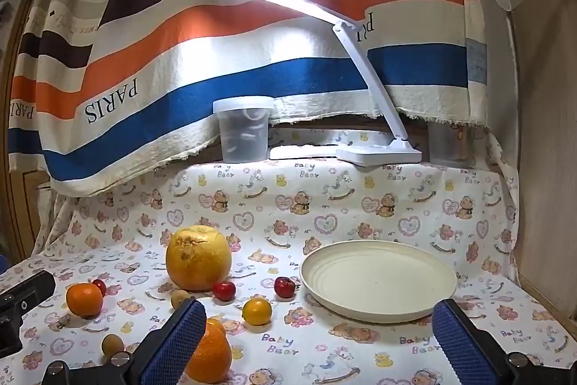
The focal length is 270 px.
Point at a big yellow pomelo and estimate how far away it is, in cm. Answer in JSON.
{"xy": [198, 258], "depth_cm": 29.1}
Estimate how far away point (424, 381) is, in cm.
18.2
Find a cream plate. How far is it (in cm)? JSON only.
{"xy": [378, 280], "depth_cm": 34.0}
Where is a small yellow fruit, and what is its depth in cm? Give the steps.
Location: (256, 311)
Edge pixels: (256, 295), (256, 326)
Apparent span = 326 - 295 = 31 px
Physical span ~ 3.1 cm
Distance = focal length * physical span / apparent span = 270 * 3.1 / 31 = 27.0 cm
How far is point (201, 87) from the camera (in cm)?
37.5
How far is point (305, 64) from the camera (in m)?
0.397
